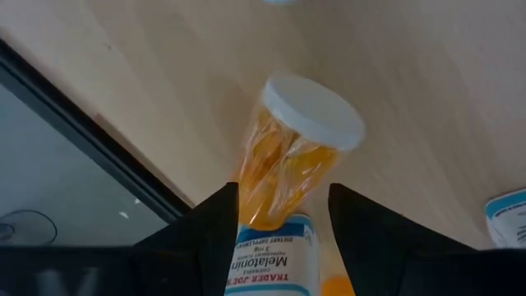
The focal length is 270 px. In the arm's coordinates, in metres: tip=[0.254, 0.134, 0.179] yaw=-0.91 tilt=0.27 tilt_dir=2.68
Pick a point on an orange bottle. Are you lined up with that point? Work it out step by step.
Orange bottle: pixel (292, 152)
Where the gripper would land: (294, 178)
Offset right in the image ~ -0.001 m
Offset up in the image ~ 0.013 m
Image right, in the arm's axes = (cos(yaw), sin(yaw)) = (cos(-0.91), sin(-0.91)) = (0.614, -0.790)
Image up, in the arm's axes = (-sin(yaw), cos(yaw)) = (0.790, 0.614)
Move = offset right * image right + offset up * image up = -0.001 * (0.614, -0.790) + 0.013 * (0.790, 0.614) = (0.010, 0.009) m
Goal = tip + move = (0.254, 0.134) + (0.010, 0.009) = (0.264, 0.143) m
Distance to move = sqrt(0.010**2 + 0.009**2) = 0.013 m
Lined up (within 0.02 m)? 0.013 < 0.02, so yes
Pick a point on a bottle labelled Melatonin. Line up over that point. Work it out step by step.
Bottle labelled Melatonin: pixel (271, 265)
Where the gripper would land: (294, 178)
Offset right in the image ~ -0.009 m
Offset up in the image ~ -0.049 m
Image right, in the arm's axes = (cos(yaw), sin(yaw)) = (cos(-0.91), sin(-0.91)) = (0.614, -0.790)
Image up, in the arm's axes = (-sin(yaw), cos(yaw)) = (0.790, 0.614)
Move = offset right * image right + offset up * image up = -0.009 * (0.614, -0.790) + (-0.049) * (0.790, 0.614) = (-0.044, -0.023) m
Goal = tip + move = (0.254, 0.134) + (-0.044, -0.023) = (0.210, 0.111) m
Distance to move = sqrt((-0.044)**2 + (-0.023)**2) = 0.050 m
Lined up already (within 0.02 m)? 0.050 >= 0.02, so no
